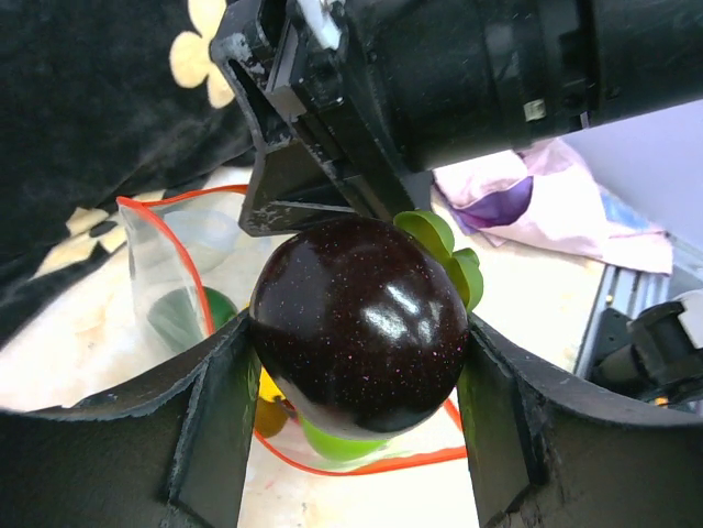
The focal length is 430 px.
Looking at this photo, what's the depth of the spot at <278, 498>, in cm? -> 37.1 centimetres
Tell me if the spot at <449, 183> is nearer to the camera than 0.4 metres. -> No
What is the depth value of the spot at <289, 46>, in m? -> 0.106 metres
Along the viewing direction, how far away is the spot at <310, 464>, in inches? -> 15.3 inches
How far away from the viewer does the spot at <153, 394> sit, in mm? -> 78 millimetres
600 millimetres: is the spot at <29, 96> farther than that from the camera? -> No
